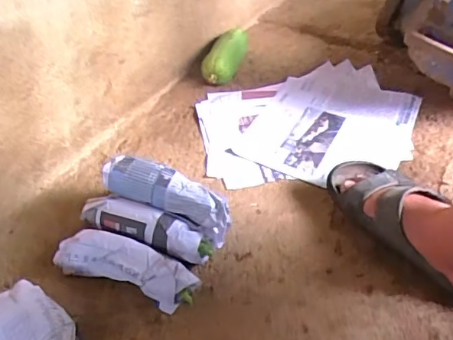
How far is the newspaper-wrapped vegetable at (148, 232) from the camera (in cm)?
65.8
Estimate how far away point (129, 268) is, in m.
0.602
